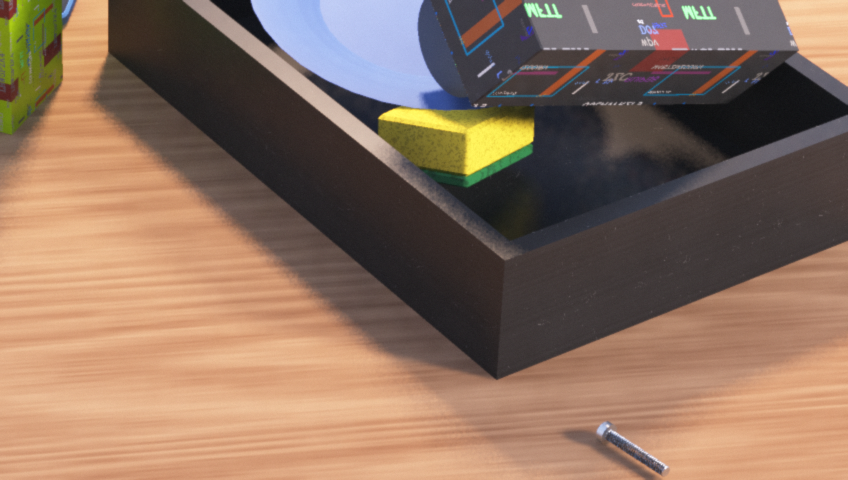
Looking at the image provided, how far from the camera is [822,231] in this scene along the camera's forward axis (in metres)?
1.99

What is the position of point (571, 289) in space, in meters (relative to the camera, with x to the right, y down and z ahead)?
(0.076, 0.026, 1.883)

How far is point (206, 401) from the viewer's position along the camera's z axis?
1.86m

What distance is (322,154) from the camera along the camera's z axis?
196.1cm

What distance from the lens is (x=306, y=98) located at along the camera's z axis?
6.428 ft

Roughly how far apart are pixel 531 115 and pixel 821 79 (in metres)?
0.16

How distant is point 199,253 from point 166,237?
0.076 feet

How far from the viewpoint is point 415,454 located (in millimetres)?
1828

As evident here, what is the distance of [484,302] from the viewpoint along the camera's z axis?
1.87 metres

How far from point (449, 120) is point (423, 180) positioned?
0.291 ft

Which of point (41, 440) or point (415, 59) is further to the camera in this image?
point (415, 59)

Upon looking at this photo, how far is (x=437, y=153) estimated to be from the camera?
77.67 inches

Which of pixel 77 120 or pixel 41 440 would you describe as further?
pixel 77 120

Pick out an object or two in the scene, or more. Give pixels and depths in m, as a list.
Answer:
- sponge (460, 140): 1.964 m

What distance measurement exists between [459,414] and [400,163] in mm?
143

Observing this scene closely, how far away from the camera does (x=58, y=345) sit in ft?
6.20

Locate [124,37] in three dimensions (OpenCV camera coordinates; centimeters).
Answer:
(-17.3, -11.7, 211.0)
